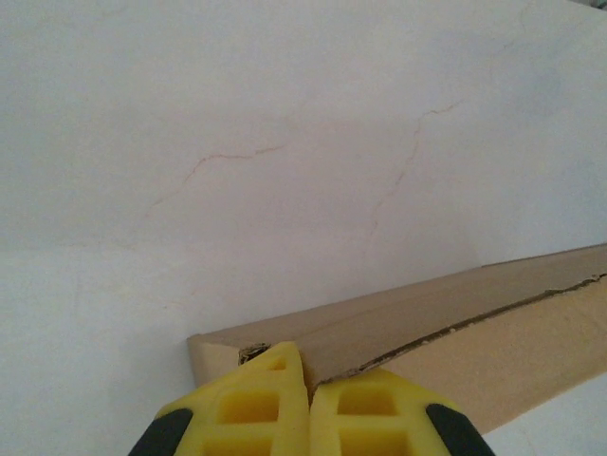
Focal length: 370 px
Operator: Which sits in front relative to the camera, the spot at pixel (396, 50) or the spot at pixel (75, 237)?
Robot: the spot at pixel (75, 237)
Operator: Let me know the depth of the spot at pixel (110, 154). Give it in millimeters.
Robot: around 269 millimeters
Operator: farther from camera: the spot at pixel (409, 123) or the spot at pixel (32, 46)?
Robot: the spot at pixel (409, 123)
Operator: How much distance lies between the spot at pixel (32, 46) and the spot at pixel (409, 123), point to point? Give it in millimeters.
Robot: around 331 millimeters
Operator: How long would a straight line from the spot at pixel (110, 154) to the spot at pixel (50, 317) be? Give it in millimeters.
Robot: around 117 millimeters
